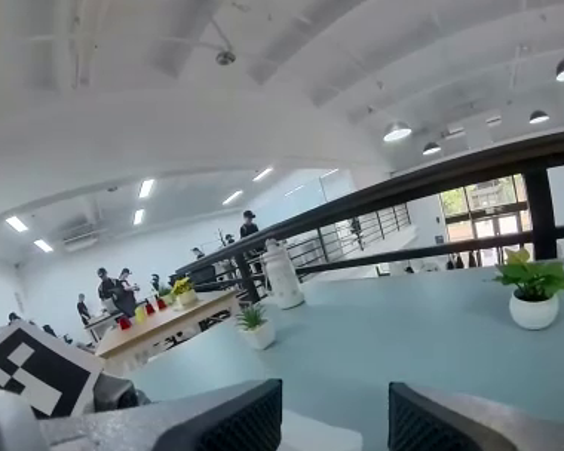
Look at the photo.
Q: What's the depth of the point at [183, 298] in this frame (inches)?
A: 54.8 in
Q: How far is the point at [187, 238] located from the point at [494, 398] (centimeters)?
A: 730.5 cm
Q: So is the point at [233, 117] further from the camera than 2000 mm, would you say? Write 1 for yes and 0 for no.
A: 1
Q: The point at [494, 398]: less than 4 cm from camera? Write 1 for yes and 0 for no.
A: 0
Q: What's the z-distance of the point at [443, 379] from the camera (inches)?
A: 6.1 in
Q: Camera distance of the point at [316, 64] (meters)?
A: 3.748 m
